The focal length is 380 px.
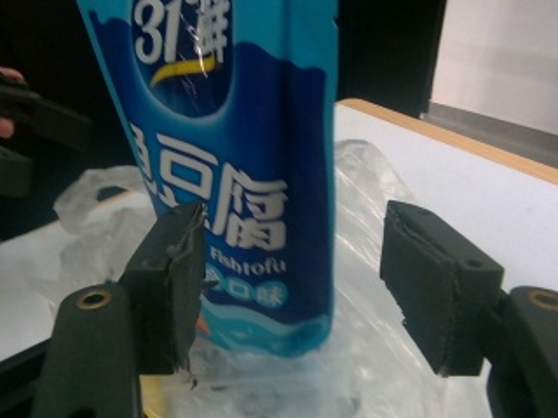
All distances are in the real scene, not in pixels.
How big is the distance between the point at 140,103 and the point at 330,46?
101 millimetres

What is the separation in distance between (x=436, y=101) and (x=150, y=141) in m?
1.902

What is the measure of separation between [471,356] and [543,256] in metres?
0.288

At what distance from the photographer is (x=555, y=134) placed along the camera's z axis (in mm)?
1524

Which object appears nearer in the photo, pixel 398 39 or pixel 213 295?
pixel 213 295

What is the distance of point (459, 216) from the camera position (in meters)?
0.350

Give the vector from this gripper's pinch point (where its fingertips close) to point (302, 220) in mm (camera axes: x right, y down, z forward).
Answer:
(5, -4, 38)

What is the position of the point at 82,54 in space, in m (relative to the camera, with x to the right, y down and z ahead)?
(-0.540, -0.425, 1.012)

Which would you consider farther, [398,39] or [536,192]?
[398,39]

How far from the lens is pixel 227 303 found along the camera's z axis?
0.188m

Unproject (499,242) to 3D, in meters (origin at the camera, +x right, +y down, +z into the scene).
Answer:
(0.184, 0.028, 0.323)

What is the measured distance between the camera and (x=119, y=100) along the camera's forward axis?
185 millimetres

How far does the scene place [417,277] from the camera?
0.085 m

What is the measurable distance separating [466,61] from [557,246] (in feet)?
5.199

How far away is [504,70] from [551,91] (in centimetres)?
18.6

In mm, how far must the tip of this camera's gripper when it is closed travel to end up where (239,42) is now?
67

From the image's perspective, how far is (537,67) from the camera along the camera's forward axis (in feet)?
4.773

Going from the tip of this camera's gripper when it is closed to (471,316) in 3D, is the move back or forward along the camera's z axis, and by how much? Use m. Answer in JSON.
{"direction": "back", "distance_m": 0.039}

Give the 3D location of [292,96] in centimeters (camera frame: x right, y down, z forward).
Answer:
(0.4, -3.6, 12.3)

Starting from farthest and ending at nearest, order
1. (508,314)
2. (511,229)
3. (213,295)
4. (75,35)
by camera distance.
(75,35) > (511,229) > (213,295) > (508,314)

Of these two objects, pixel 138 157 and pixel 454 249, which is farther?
pixel 138 157

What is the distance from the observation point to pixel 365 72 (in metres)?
1.411

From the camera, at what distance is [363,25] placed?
4.310 feet

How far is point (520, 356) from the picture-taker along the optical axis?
60mm

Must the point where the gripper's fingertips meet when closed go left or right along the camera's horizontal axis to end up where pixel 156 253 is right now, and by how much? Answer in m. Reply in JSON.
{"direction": "left", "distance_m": 0.029}

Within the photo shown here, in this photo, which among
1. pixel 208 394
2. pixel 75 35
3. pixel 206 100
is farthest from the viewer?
pixel 75 35

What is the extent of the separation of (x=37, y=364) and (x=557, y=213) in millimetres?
405
